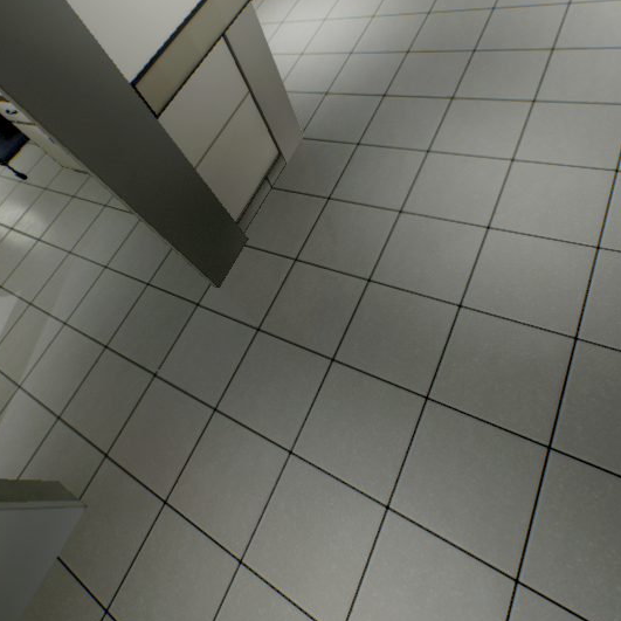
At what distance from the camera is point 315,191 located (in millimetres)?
2545

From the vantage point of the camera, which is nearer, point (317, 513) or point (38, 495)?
point (317, 513)

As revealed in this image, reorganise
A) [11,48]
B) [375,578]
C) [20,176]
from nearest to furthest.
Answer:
[11,48]
[375,578]
[20,176]

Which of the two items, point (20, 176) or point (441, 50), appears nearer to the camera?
point (441, 50)

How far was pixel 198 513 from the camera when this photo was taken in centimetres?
189

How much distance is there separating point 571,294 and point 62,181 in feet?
14.1

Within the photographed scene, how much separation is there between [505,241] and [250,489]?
5.96ft

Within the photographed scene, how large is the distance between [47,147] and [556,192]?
397 cm

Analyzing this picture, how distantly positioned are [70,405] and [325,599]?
187 centimetres

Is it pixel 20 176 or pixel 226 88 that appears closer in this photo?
pixel 226 88

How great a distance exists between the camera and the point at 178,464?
79.9 inches

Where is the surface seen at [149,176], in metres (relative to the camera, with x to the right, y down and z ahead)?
(-0.78, -0.65, 1.75)

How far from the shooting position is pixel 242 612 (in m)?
1.67

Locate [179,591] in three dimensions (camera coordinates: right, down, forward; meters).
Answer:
(-0.60, 1.27, 1.78)

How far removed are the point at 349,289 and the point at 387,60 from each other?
207 centimetres

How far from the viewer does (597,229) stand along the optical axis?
187 cm

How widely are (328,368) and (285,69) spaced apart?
2.82m

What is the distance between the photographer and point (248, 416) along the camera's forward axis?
2021mm

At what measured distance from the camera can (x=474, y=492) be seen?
1595 mm

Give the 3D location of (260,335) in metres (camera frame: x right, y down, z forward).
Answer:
(-0.30, 0.14, 2.20)

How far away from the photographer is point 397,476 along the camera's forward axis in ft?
5.58

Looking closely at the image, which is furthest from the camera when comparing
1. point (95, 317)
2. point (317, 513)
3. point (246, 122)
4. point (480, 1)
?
point (480, 1)

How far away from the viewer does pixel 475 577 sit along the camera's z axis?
1490mm
